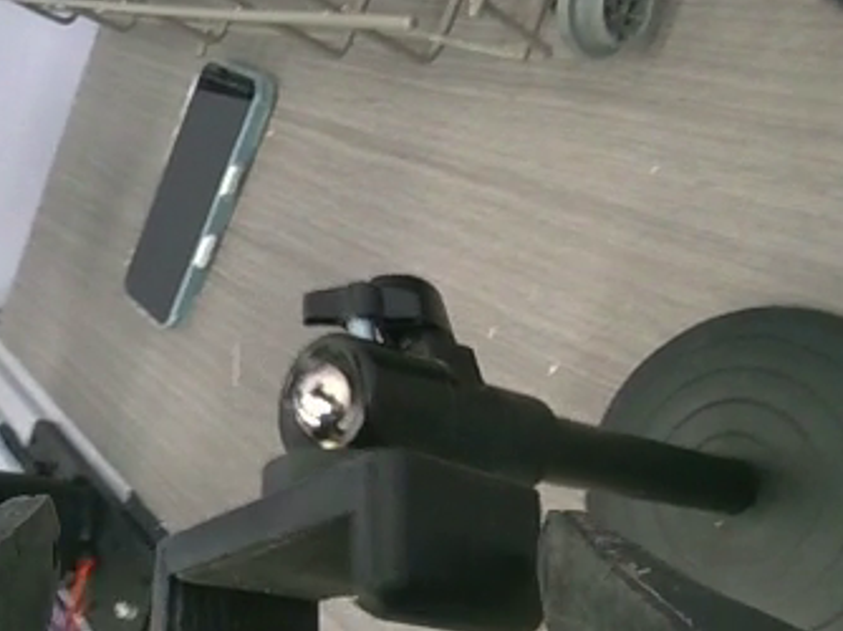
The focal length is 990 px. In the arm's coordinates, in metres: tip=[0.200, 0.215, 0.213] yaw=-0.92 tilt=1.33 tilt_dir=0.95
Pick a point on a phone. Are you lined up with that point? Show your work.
Phone: pixel (225, 107)
Going straight down, the gripper lands at: (309, 530)
Error right in the image ≈ -0.271 m
Error up in the image ≈ 0.296 m
Image right, in the arm's axes = (cos(yaw), sin(yaw)) = (cos(-0.92), sin(-0.92)) = (0.606, -0.796)
Image up, in the arm's axes = (-sin(yaw), cos(yaw)) = (0.796, 0.606)
Move = error right * image right + error up * image up = -0.271 * (0.606, -0.796) + 0.296 * (0.796, 0.606) = (0.071, 0.395) m
Goal = tip + move = (0.200, 0.215) + (0.071, 0.395) = (0.271, 0.610) m
Length of the move = sqrt(0.071^2 + 0.395^2) = 0.401 m
Lined up (within 0.02 m)? 0.401 >= 0.02, so no
